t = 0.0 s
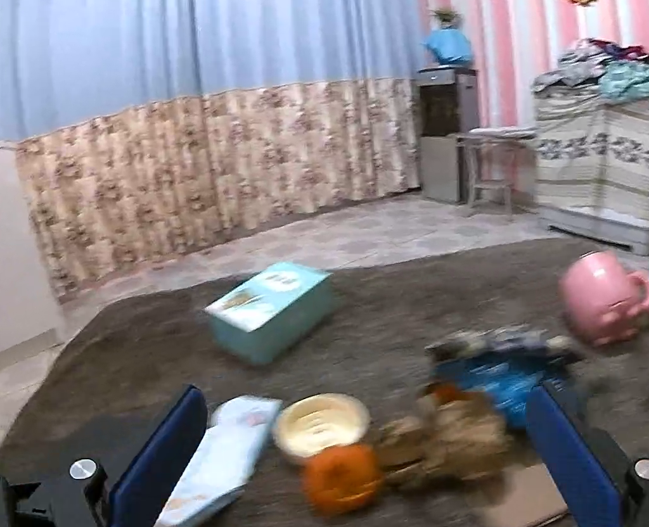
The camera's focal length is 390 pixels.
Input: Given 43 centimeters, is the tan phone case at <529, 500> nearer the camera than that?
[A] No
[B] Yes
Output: B
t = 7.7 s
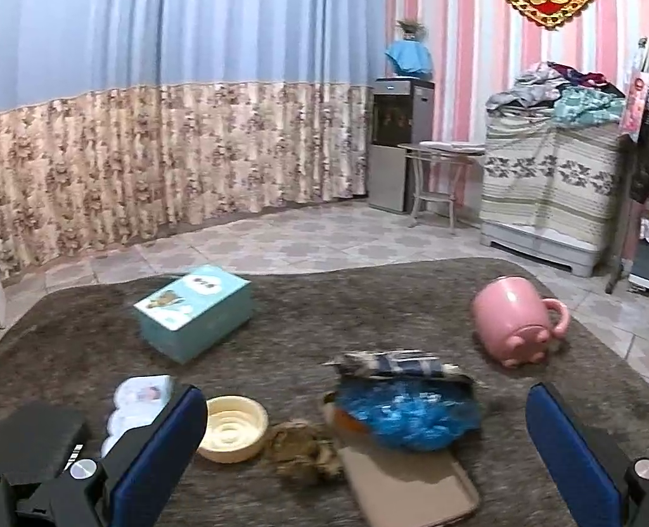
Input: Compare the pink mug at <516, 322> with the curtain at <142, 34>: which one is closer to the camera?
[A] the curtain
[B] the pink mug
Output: B
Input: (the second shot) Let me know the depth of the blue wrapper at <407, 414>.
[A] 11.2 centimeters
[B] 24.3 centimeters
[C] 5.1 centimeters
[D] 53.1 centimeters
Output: B
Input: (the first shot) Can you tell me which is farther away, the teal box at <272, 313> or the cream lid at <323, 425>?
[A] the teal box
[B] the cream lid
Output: A
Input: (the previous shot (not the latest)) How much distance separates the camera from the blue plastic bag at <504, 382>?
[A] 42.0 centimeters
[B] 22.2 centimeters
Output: B
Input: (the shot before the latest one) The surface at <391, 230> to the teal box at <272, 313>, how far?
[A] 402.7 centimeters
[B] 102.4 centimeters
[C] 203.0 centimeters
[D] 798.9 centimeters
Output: C
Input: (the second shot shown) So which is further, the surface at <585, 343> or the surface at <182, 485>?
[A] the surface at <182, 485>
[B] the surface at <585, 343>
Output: B
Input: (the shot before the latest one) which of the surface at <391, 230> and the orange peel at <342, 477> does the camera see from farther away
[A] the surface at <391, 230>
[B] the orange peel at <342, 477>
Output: A
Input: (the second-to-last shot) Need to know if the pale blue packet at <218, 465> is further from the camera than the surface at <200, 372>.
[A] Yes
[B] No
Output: B
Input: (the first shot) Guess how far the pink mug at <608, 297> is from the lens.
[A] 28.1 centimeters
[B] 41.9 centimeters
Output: A
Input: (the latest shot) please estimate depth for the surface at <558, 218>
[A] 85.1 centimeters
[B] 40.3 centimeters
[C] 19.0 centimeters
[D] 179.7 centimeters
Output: D
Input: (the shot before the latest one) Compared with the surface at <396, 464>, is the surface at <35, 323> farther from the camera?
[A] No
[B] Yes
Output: B
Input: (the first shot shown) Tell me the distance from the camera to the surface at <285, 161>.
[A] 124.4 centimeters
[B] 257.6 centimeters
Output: B
